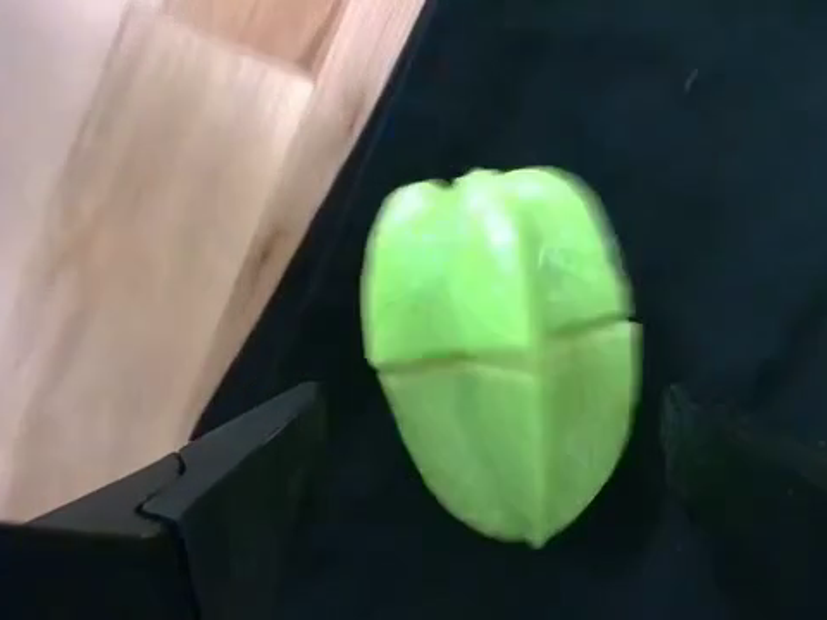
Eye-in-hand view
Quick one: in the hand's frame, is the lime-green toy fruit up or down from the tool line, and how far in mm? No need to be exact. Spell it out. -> eighteen millimetres up
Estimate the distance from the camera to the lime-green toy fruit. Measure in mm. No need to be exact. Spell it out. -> ninety-five millimetres
